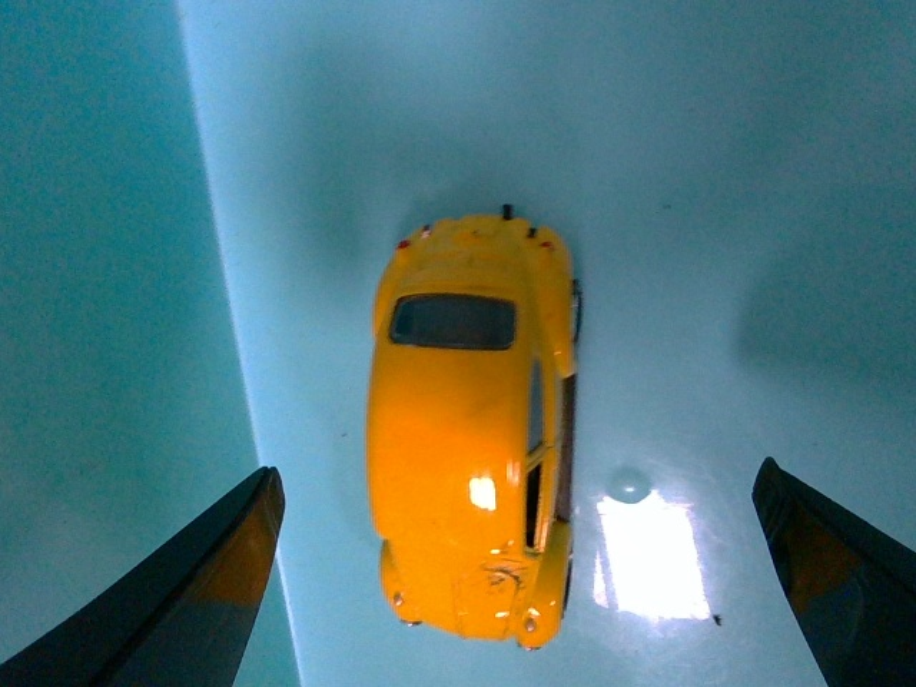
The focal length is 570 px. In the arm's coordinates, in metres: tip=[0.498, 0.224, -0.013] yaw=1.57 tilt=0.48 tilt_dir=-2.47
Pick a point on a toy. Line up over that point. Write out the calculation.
Toy: at (471, 421)
Where the gripper would land: (507, 471)
Offset right in the image ≈ -0.007 m
Offset up in the image ≈ 0.008 m
Image right, in the arm's axes = (cos(yaw), sin(yaw)) = (cos(1.57), sin(1.57)) = (0.001, 1.000)
Image up, in the arm's axes = (-sin(yaw), cos(yaw)) = (-1.000, 0.001)
Move = offset right × image right + offset up × image up = -0.007 × (0.001, 1.000) + 0.008 × (-1.000, 0.001) = (-0.008, -0.007) m
New position = tip + move = (0.498, 0.224) + (-0.008, -0.007) = (0.490, 0.217) m
Distance to move = √((-0.008)² + (-0.007)²) = 0.011 m
Lined up to begin with (within 0.02 m)? 0.011 < 0.02, so yes
